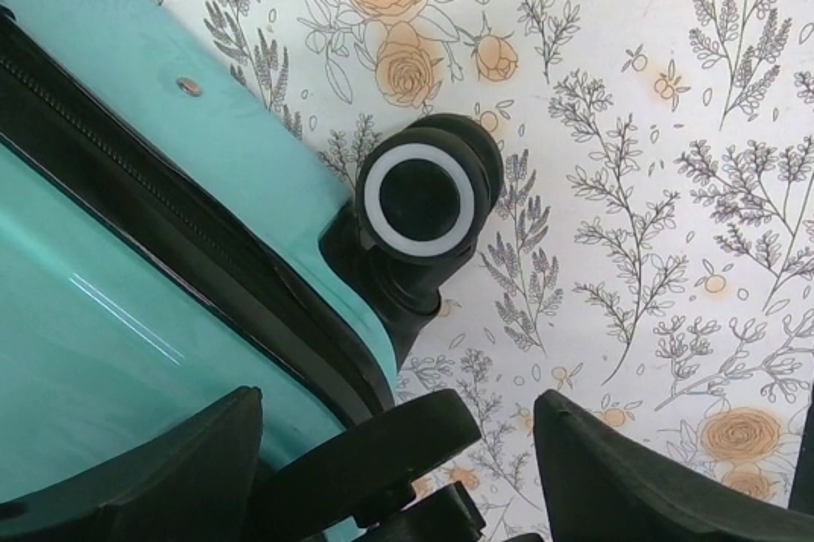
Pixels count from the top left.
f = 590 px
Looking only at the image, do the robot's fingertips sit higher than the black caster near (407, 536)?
yes
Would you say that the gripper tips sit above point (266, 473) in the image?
yes
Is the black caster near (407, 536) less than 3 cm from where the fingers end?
no
